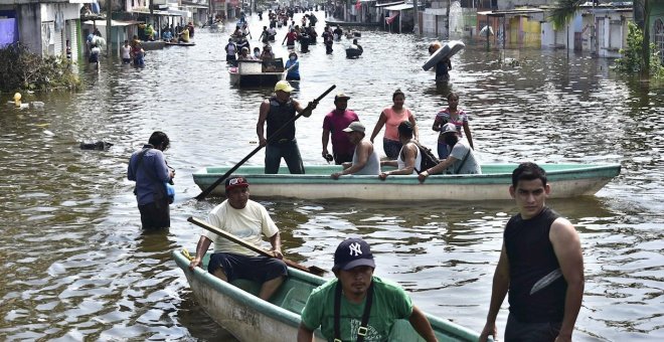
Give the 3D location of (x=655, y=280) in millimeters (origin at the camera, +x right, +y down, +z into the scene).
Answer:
(3160, 1066, 10953)

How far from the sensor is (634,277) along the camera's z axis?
1112cm

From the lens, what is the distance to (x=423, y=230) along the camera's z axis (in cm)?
1359

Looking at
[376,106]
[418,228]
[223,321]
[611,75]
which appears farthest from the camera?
[611,75]

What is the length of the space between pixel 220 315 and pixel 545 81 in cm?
2805

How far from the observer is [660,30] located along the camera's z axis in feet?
128

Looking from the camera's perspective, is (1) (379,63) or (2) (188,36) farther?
(2) (188,36)

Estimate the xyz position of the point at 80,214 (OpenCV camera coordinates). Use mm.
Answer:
(-3343, 583, 14930)

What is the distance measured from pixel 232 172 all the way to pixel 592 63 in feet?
101

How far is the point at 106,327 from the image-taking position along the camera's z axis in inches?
390

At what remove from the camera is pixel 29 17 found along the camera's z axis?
3781 centimetres

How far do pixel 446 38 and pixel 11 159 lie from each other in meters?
56.6

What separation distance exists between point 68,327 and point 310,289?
7.55ft

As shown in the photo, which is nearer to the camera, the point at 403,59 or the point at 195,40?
the point at 403,59

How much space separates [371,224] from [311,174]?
72.7 inches

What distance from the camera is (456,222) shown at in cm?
1393

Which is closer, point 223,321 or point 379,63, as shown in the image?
point 223,321

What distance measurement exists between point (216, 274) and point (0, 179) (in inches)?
367

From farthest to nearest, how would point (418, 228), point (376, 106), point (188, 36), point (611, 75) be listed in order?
point (188, 36) > point (611, 75) > point (376, 106) > point (418, 228)

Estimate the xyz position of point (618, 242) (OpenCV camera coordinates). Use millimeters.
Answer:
(3233, 813, 12664)

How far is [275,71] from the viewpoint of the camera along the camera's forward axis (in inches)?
1428

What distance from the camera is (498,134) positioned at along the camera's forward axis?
22641mm

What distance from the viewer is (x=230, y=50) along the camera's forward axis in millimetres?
49219
